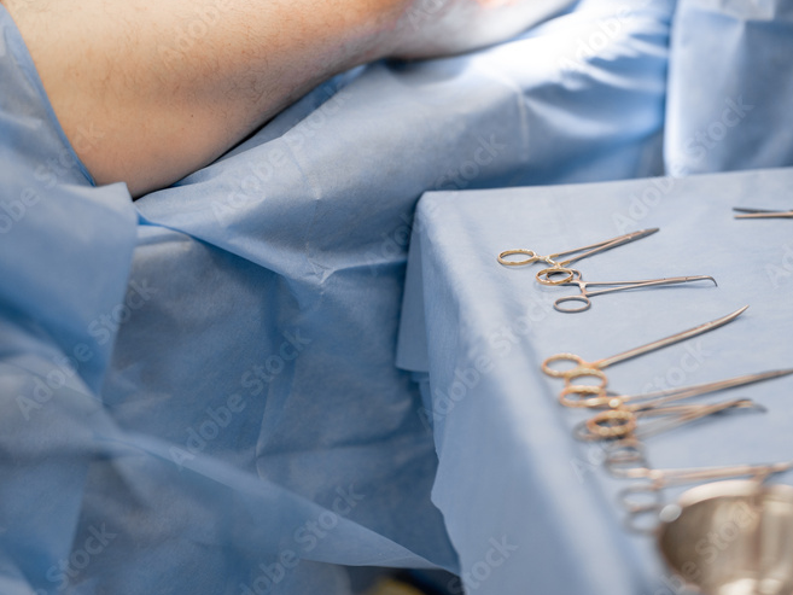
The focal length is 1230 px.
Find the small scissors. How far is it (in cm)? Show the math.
Position in the image: (560, 267)
Endpoints: (505, 266), (658, 231)
Size in the image = sqrt((658 - 505)^2 + (266 - 231)^2) = 157 px
Physical size: about 13.7 cm
Distance = focal length * physical size / size in the image = 1230 * 13.7 / 157 = 107.3 cm
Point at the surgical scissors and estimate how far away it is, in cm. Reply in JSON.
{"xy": [660, 396], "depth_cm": 91.2}
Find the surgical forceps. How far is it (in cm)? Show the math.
Position in the image: (627, 354)
Endpoints: (549, 375), (747, 308)
Size in the image = sqrt((747 - 549)^2 + (375 - 308)^2) = 209 px
Physical size: about 16.0 cm
Distance = focal length * physical size / size in the image = 1230 * 16.0 / 209 = 94.2 cm
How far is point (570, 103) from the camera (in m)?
1.394
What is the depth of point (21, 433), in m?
0.986
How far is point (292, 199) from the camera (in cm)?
113.5
